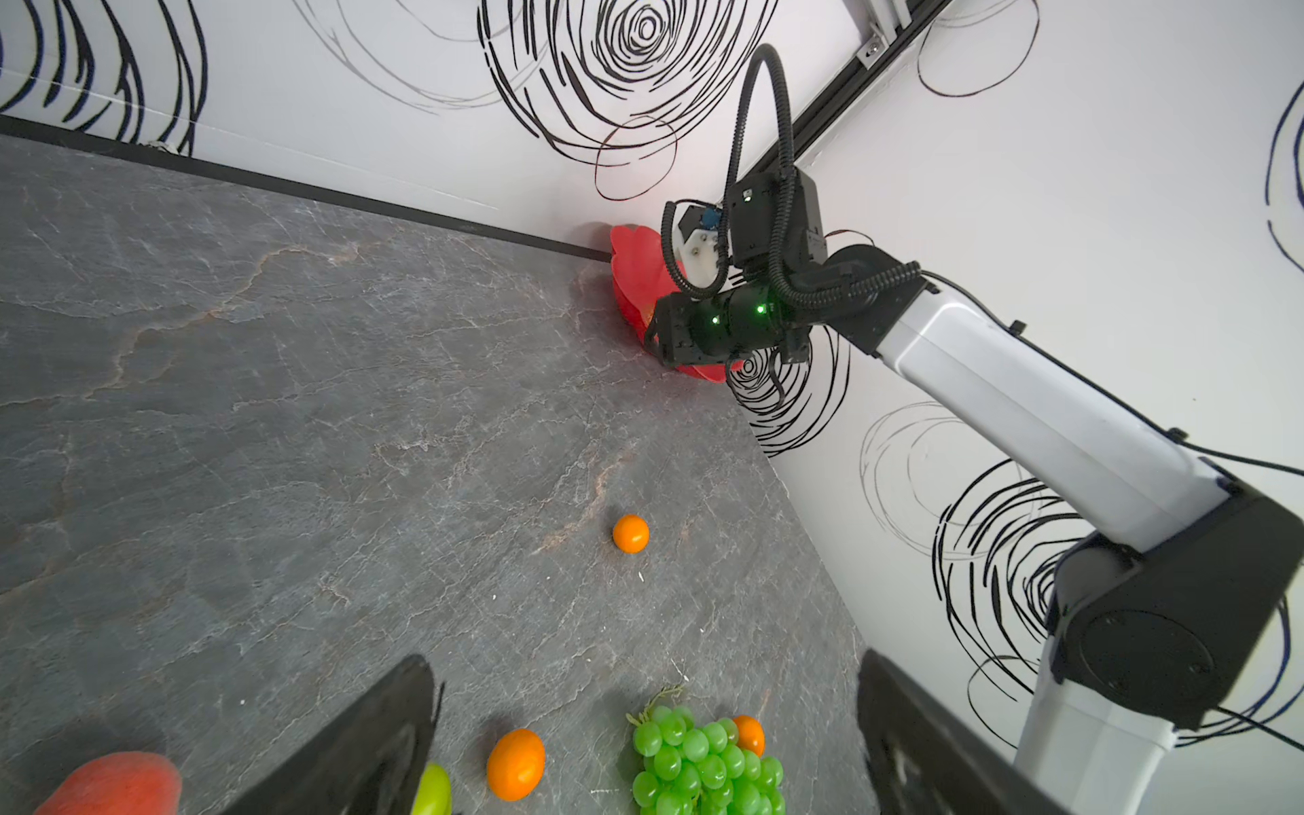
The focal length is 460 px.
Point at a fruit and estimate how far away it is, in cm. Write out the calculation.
Location: (513, 768)
Edge pixels: (493, 750), (540, 780)
Size in the image = sqrt((540 - 493)**2 + (780 - 750)**2) = 56 px
Actual size ~ 3.2 cm
Depth = focal length * actual size / size in the image = 460 * 3.2 / 56 = 26.3 cm
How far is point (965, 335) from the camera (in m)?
0.29
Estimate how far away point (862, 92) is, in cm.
62.1
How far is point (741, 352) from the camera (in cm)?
42.0
